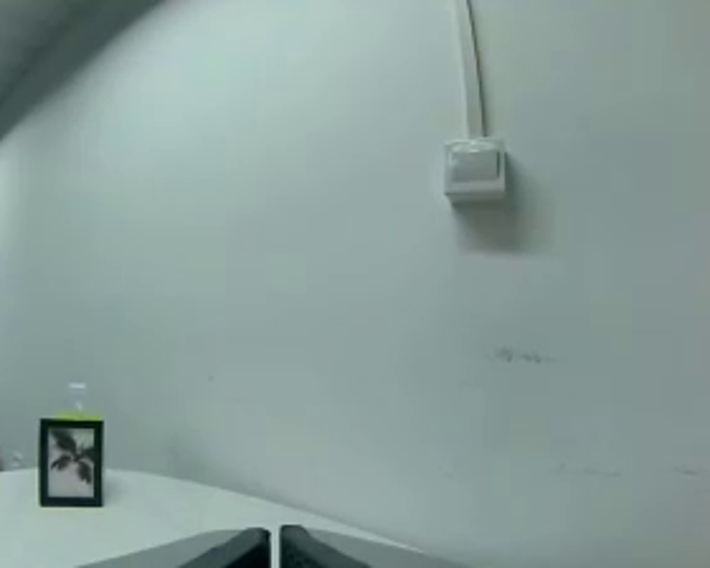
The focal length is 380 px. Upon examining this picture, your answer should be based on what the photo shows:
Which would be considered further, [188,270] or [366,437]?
[188,270]

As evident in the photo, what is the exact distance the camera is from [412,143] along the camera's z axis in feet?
2.21

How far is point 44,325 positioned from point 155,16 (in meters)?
1.24

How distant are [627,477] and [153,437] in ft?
3.22

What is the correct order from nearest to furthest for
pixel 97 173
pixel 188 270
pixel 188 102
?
pixel 188 270 → pixel 188 102 → pixel 97 173

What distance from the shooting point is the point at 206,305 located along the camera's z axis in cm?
81.7

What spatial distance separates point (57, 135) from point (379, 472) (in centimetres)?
184.6

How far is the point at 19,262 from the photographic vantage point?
54.58 inches

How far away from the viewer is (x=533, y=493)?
0.50 meters

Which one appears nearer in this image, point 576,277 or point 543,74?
point 576,277

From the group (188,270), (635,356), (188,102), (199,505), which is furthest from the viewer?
(188,102)

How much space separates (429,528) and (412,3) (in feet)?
3.15

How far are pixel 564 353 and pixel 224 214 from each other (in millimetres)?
709

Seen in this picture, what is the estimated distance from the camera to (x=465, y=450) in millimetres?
554

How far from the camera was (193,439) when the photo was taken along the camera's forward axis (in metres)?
0.77

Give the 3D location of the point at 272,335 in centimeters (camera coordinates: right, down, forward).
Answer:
(-15.8, 10.0, 73.0)

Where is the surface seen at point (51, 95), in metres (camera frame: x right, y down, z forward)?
(-1.461, -1.025, 1.507)

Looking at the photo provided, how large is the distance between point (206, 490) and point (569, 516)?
2.118 ft

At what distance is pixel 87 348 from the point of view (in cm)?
101.5

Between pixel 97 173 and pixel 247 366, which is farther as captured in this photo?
pixel 97 173

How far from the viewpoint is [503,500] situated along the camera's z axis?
1.694ft

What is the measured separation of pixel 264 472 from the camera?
0.69 m

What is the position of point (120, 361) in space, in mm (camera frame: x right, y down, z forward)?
(-652, 206, 931)
